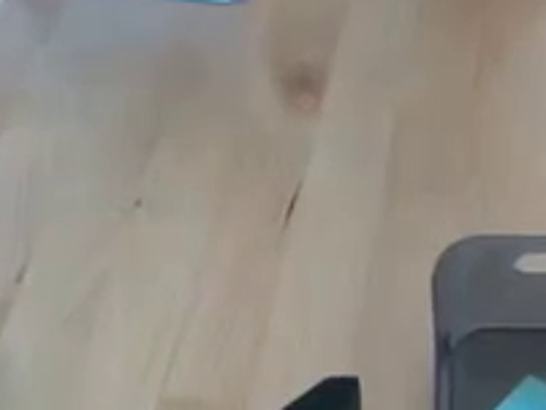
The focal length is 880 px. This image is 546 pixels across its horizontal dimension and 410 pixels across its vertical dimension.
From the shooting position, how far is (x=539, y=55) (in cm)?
56.6

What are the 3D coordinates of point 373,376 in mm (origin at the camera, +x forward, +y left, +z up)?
(465, -54, -91)

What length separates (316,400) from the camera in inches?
3.83

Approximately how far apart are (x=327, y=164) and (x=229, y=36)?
12.6 cm

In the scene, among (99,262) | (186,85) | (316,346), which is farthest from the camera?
(186,85)

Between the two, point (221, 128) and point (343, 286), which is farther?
point (221, 128)

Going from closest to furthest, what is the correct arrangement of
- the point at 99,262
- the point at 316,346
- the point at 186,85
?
the point at 316,346 → the point at 99,262 → the point at 186,85

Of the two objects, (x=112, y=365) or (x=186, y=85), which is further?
(x=186, y=85)

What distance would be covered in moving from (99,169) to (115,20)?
0.122 metres

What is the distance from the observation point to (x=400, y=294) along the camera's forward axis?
48.9cm

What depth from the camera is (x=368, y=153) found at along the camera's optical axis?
1.791ft

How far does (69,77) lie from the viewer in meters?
0.615

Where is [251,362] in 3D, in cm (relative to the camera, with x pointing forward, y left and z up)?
(48.3, 1.0, -8.5)

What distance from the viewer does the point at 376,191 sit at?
52.9 centimetres

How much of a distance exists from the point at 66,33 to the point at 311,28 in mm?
162

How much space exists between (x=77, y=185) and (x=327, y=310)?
176 mm

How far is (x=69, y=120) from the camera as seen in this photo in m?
0.595

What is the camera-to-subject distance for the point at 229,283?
0.512 meters

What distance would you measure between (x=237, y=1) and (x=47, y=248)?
21.3 cm

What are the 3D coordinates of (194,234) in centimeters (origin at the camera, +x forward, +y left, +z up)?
(53.4, 4.2, -1.8)

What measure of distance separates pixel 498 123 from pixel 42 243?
0.921 ft

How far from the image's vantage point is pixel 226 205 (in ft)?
1.775
